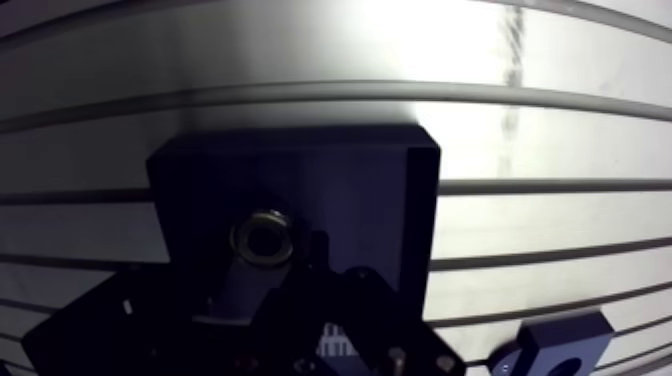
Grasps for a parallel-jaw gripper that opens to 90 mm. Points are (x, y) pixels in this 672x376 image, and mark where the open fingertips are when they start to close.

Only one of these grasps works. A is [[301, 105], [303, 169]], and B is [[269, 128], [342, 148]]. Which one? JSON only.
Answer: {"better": "A", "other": "too_narrow"}

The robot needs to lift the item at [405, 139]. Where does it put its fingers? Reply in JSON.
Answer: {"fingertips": [[335, 186], [344, 82]]}

